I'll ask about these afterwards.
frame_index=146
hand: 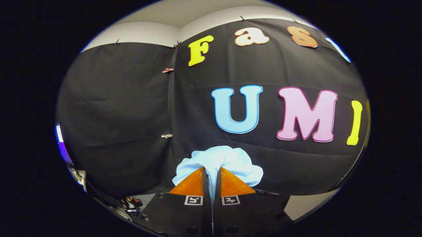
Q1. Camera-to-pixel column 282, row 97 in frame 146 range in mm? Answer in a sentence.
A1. The distance between the camera and pixel column 282, row 97 in frame 146 comes out to 452 mm.

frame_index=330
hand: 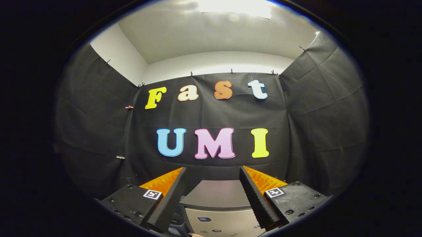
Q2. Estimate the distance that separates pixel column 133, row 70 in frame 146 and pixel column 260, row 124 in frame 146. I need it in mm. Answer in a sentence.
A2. Taking depth into account, pixel column 133, row 70 in frame 146 and pixel column 260, row 124 in frame 146 are 1067 mm apart.

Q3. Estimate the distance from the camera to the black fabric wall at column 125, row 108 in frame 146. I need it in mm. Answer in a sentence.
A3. Relative to the camera, the black fabric wall at column 125, row 108 in frame 146 sits at a depth of 622 mm.

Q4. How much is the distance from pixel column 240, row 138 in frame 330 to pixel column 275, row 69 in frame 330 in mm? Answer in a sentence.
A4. The distance from pixel column 240, row 138 in frame 330 to pixel column 275, row 69 in frame 330 is 1532 mm.

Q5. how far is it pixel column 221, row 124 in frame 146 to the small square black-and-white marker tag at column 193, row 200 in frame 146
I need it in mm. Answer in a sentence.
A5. The vector from pixel column 221, row 124 in frame 146 to the small square black-and-white marker tag at column 193, row 200 in frame 146 has a length of 637 mm.

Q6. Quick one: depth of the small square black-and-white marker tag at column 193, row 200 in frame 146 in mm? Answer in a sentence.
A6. The small square black-and-white marker tag at column 193, row 200 in frame 146 lies at roughly 61 mm from the camera.

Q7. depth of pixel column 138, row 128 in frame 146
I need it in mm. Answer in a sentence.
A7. The camera sees pixel column 138, row 128 in frame 146 at a depth of 719 mm.

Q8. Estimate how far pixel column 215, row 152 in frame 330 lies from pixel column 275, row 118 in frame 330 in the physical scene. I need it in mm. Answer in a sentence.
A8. The 3D distance between pixel column 275, row 118 in frame 330 and pixel column 215, row 152 in frame 330 comes to 493 mm.

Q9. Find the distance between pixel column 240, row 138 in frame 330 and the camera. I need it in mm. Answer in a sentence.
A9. Looking through the camera, pixel column 240, row 138 in frame 330 is about 647 mm away.

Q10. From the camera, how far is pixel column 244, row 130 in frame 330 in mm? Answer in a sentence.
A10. Relative to the camera, pixel column 244, row 130 in frame 330 sits at a depth of 665 mm.

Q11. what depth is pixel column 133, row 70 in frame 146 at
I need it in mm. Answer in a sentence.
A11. From the look of it, pixel column 133, row 70 in frame 146 is 617 mm from the camera.

